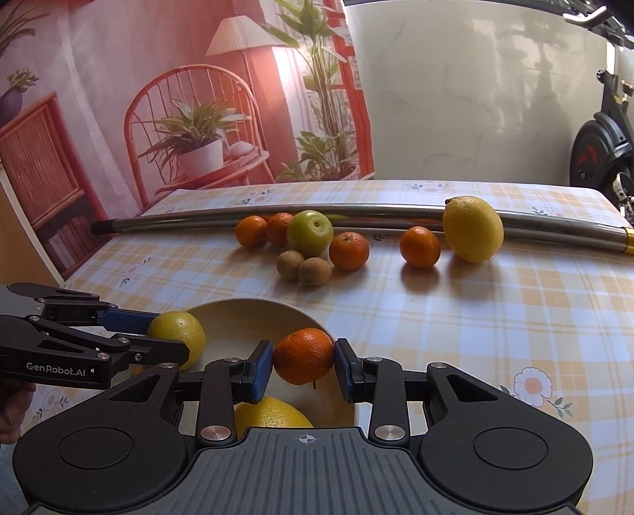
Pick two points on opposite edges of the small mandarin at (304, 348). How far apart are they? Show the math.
Real span ~ 2.9 cm
Edges: (299, 385), (307, 328)
Span in the image = sqrt((307 - 299)**2 + (385 - 328)**2) = 58 px
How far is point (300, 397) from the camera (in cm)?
18.2
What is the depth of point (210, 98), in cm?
70.0
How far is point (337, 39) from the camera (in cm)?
83.4
